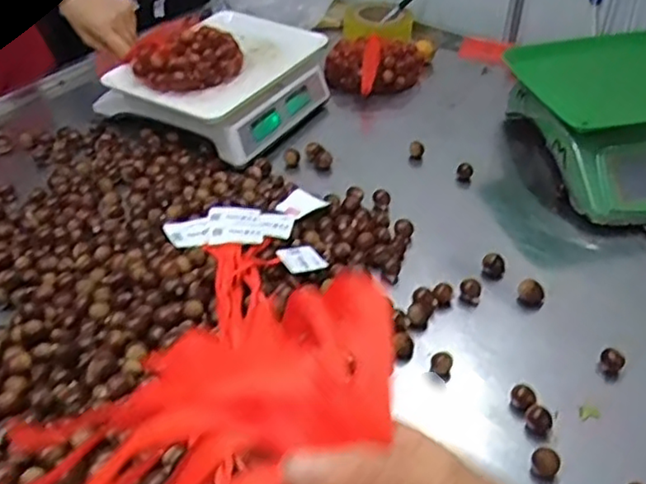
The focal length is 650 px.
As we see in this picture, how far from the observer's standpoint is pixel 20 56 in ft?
3.404

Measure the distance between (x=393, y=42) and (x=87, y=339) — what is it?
2.083 ft

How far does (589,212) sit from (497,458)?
1.136 feet

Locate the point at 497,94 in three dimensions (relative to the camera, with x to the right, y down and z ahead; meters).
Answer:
(0.277, -0.233, 1.022)

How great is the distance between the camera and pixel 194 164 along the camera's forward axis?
842 millimetres

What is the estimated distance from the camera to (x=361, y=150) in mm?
884

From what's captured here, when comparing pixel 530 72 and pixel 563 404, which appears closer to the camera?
pixel 563 404

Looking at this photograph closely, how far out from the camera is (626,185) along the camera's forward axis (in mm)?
770

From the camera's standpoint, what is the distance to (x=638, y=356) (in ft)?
2.113

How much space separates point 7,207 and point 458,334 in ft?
1.807

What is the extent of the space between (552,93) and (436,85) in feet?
0.919

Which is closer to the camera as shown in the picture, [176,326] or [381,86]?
[176,326]

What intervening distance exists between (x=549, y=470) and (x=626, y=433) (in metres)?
0.095

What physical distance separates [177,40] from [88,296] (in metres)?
0.363

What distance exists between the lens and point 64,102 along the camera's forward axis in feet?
4.054

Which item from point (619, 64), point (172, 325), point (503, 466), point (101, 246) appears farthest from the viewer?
point (619, 64)

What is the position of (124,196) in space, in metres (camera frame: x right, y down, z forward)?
(-0.242, -0.055, 0.803)

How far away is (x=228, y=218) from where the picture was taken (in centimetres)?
75.1

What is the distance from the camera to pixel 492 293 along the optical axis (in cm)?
71.0

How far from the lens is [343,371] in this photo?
0.936 ft

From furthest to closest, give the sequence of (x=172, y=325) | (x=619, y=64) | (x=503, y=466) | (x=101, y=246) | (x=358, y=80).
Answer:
(x=358, y=80), (x=619, y=64), (x=101, y=246), (x=172, y=325), (x=503, y=466)

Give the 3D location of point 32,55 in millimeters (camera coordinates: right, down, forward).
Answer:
(-458, -294, 1038)
